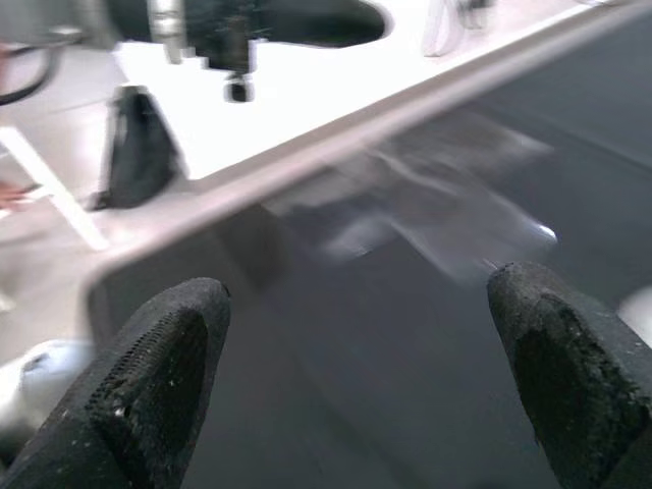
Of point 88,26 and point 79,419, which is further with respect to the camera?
point 88,26

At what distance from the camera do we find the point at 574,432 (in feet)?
0.222

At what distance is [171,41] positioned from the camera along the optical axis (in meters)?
0.196

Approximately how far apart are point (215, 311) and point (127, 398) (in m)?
0.031

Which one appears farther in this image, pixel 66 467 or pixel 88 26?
pixel 88 26

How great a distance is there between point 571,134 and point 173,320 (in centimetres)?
52.2

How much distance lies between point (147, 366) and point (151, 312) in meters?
0.014

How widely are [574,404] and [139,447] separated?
0.069 m

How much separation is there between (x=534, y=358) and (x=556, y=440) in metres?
0.015

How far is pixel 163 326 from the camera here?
2.87 inches

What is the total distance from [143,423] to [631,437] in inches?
2.78

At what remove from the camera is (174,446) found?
7.2 cm

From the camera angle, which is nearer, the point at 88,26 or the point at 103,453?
the point at 103,453

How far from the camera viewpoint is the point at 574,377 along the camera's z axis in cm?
6.9

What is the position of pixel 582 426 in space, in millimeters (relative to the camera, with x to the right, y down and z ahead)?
(41, 30, 65)

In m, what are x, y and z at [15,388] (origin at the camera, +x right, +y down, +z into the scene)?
(-0.263, 0.125, 0.349)

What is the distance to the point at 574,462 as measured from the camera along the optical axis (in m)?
0.067

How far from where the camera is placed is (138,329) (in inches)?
2.85

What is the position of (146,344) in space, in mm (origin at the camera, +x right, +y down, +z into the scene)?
(-30, 17, 69)

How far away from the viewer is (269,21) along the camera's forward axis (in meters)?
0.200

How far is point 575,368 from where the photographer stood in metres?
0.069
